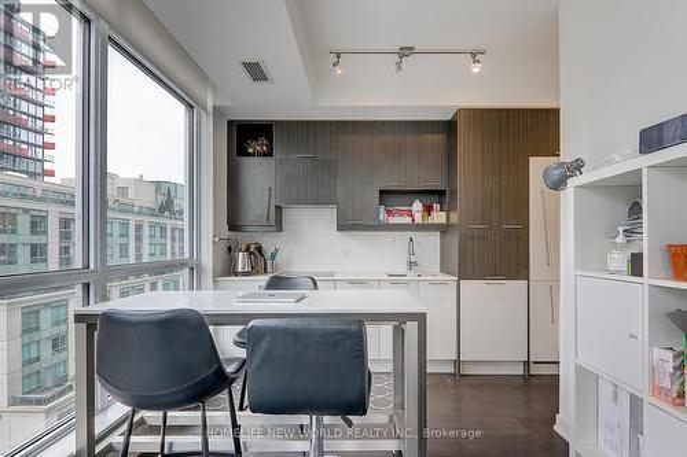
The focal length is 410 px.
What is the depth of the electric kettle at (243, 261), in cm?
431.2
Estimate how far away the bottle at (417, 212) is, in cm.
445.7
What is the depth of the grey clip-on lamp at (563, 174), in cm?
236.5
